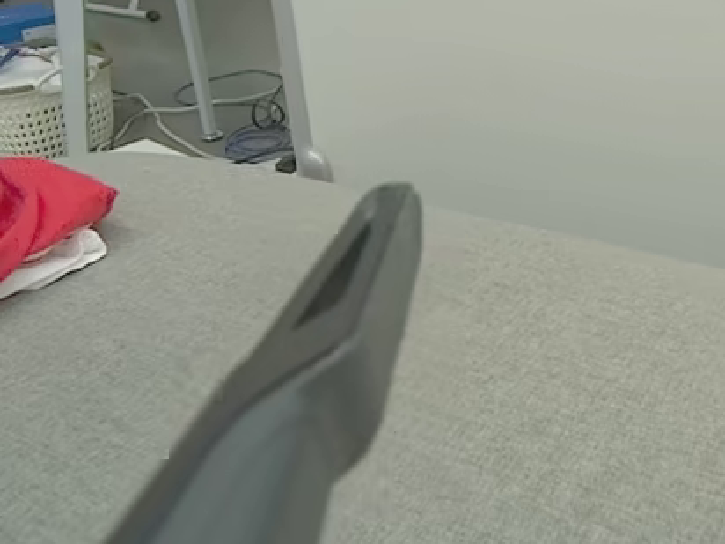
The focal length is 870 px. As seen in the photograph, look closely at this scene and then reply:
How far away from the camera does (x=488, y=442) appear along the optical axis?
1.105ft

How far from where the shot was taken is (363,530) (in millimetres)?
313

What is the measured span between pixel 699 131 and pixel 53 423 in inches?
18.95

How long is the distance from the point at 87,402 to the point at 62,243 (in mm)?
137

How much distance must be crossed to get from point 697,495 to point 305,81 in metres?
0.674

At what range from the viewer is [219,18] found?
8.198ft

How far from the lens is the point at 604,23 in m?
0.644

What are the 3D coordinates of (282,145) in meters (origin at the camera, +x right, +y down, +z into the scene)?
(-0.139, -0.226, 1.587)

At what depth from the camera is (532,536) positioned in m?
0.298

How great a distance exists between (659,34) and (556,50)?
0.307 feet

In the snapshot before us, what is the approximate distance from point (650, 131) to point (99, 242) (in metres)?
0.409

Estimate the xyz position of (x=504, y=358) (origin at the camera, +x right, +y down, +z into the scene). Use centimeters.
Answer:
(6.1, 3.8, 38.0)

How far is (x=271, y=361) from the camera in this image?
0.088m

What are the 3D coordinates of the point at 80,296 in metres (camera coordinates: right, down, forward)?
(-0.137, 0.010, 0.478)

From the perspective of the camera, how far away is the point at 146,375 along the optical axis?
0.408 metres

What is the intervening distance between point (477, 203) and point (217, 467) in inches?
29.77

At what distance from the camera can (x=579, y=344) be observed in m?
0.383

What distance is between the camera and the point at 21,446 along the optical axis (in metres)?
0.382
